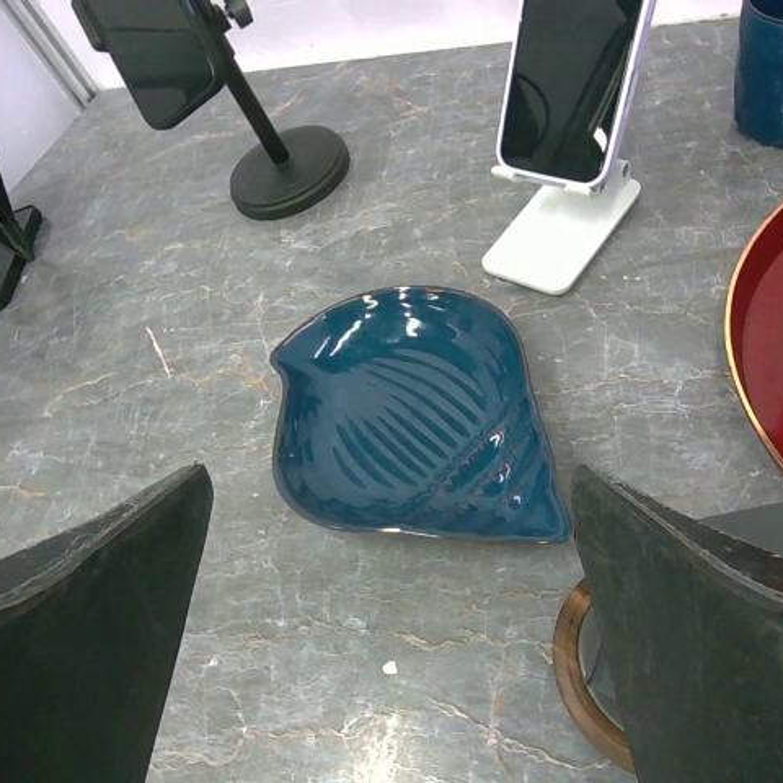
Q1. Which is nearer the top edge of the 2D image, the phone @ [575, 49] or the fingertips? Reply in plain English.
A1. The phone @ [575, 49] is nearer the top of the 2D image than the fingertips.

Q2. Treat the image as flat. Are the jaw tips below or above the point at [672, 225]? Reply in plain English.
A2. The jaw tips appear below the point at [672, 225] in the image.

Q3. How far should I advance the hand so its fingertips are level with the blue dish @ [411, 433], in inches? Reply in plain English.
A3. For the fingertips to be even with the blue dish @ [411, 433], the arm must advance 5.5in.

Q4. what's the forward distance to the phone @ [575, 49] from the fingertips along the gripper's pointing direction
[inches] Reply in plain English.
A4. Looking down the gripper's axis, the fingertips are behind the phone @ [575, 49] by 11.4in.

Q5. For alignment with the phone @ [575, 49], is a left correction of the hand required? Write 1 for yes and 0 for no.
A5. 0

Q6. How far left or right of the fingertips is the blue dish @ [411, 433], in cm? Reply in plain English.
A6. The left/right gap between the gripper fingers and the blue dish @ [411, 433] measures 1.2cm right.

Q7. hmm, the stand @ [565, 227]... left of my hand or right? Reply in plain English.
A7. Aligning the TCP with the stand @ [565, 227] requires a shift to the right.

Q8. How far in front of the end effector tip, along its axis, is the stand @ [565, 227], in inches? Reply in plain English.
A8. The approach-axis offset between the TCP and the stand @ [565, 227] is 10.9in.

